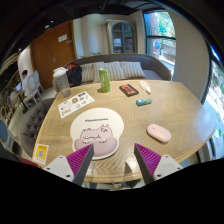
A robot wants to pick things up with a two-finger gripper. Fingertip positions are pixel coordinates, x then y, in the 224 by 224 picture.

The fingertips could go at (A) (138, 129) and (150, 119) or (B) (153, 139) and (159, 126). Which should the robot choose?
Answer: B

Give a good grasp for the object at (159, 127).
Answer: [[151, 139], [162, 126]]

